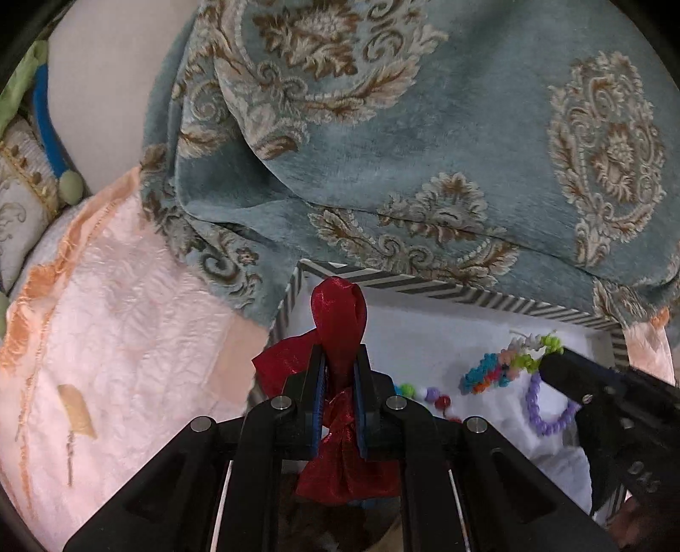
(1) How far do you reckon point (319, 364) is from the red ribbon bow located at (338, 323)?
Solution: roughly 1.9 cm
(2) Any white tray in view?
Solution: yep
(3) Find the peach quilted bedspread. Give the pixel, then the depth in cm.
Solution: (119, 319), 16.6 cm
(4) Need depth of the teal damask blanket located at (425, 149) from the camera.
Solution: roughly 17.5 cm
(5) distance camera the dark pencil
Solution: The camera can't see the dark pencil from here.
